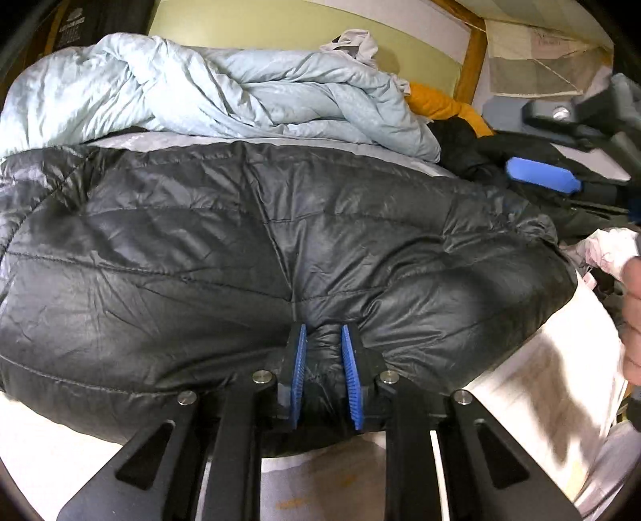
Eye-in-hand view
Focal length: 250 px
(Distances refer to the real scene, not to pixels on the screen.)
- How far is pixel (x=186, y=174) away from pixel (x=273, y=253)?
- around 9.2cm
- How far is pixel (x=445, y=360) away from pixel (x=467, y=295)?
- around 4.1cm
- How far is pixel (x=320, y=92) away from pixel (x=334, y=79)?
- around 5.6cm
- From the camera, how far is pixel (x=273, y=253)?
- around 14.1cm
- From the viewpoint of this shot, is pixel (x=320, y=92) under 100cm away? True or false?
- true
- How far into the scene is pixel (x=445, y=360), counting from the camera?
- around 11.3cm
